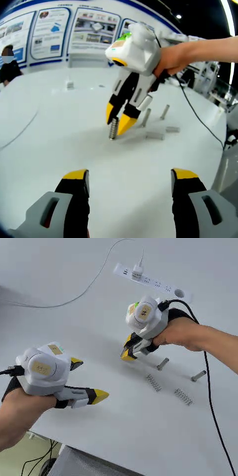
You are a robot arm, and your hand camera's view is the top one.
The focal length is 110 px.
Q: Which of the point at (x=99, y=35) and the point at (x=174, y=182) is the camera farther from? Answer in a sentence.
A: The point at (x=99, y=35) sits farther back.
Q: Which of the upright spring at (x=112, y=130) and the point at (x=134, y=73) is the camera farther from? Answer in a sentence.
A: The upright spring at (x=112, y=130) sits farther back.
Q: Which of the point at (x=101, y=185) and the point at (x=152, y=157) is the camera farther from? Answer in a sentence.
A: The point at (x=152, y=157) sits farther back.
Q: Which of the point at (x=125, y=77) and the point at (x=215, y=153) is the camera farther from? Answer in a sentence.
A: The point at (x=215, y=153) sits farther back.
